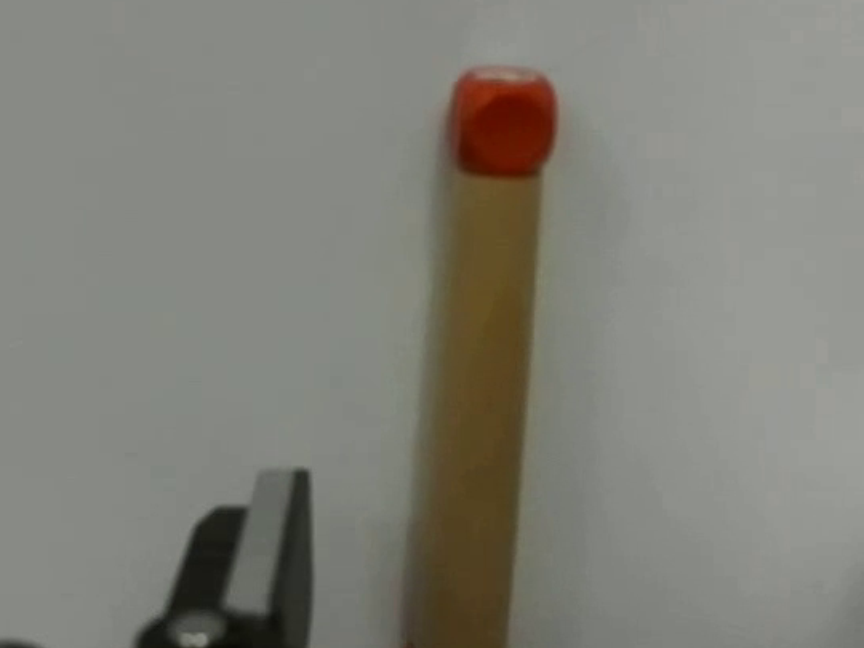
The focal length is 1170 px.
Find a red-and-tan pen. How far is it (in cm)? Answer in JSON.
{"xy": [503, 101], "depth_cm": 13.9}
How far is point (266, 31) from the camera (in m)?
0.144
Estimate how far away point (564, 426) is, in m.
0.167
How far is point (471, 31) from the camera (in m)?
0.144
